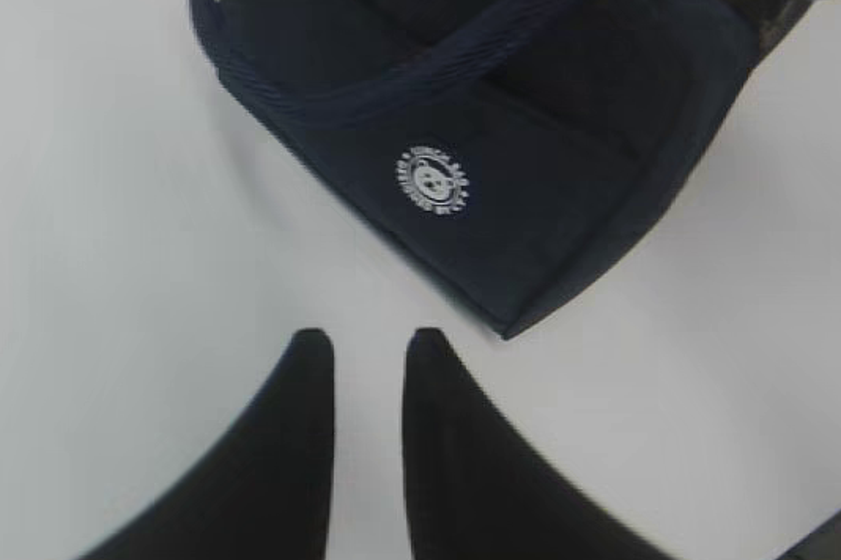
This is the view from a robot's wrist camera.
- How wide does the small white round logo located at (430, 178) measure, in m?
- 0.032 m
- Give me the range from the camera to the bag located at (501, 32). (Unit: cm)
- 24.5 cm
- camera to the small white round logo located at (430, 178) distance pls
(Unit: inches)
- 12.2 in
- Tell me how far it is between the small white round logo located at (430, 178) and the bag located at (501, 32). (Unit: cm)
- 8.2 cm
